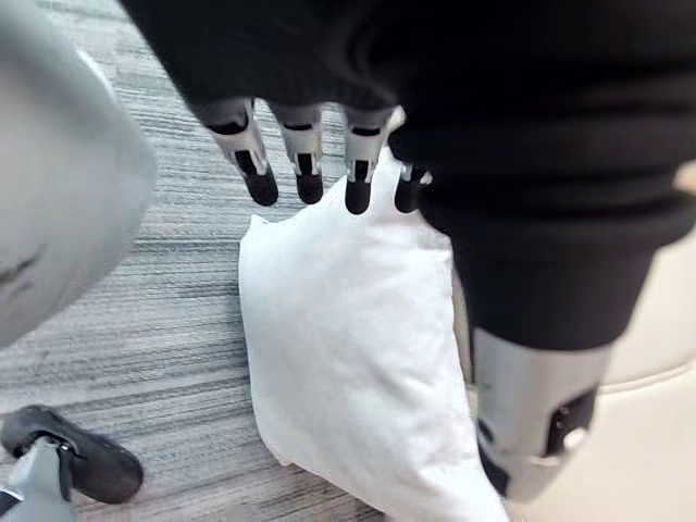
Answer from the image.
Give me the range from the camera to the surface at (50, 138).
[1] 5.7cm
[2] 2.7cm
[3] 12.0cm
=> 3
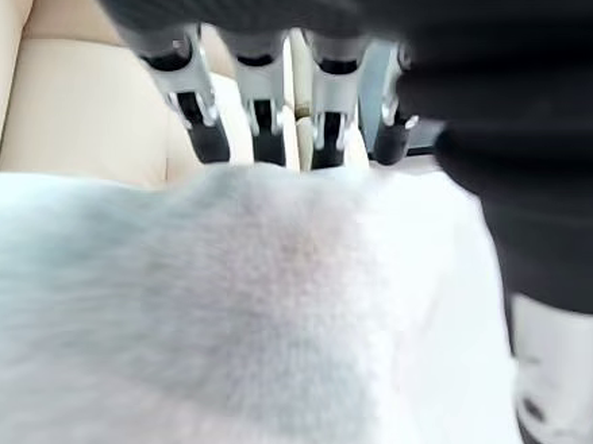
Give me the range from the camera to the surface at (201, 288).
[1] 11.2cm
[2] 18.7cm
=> 1
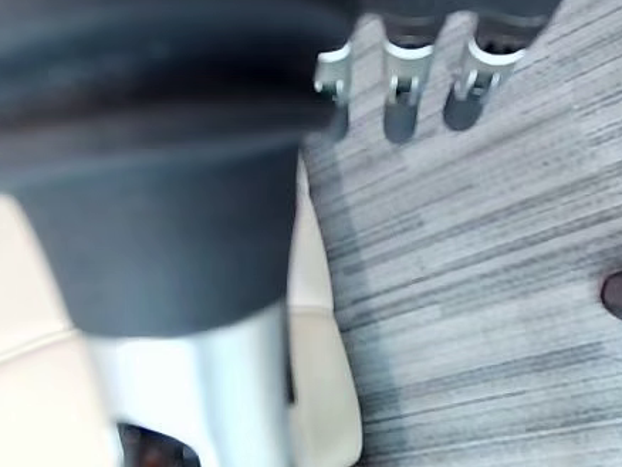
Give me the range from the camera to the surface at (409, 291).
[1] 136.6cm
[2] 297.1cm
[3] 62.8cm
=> 3
